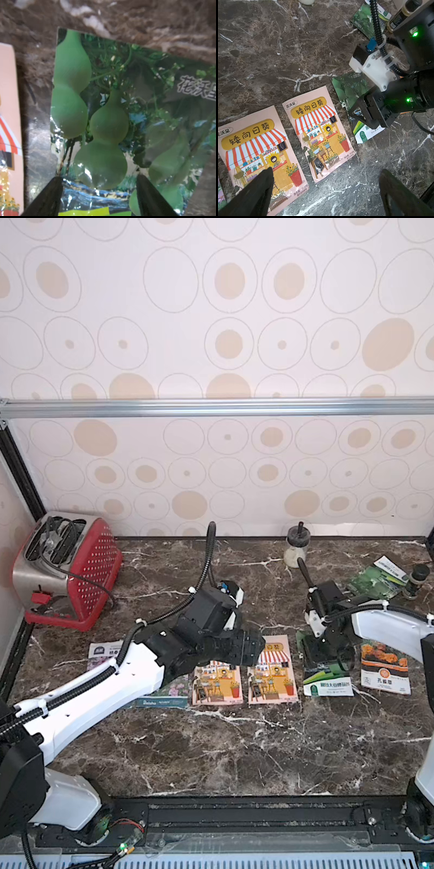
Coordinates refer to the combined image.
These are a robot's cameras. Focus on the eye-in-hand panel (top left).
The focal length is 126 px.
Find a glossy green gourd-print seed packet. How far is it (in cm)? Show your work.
Location: (113, 116)
Endpoints: (50, 123), (208, 159)
Span in pixels = sqrt((208 - 50)^2 + (159 - 123)^2) = 162 px
Real span ≈ 11.3 cm
Depth = focal length * real span / span in pixels = 126 * 11.3 / 162 = 8.8 cm
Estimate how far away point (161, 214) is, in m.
0.060
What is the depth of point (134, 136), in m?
0.086
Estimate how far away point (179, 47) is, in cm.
7.1
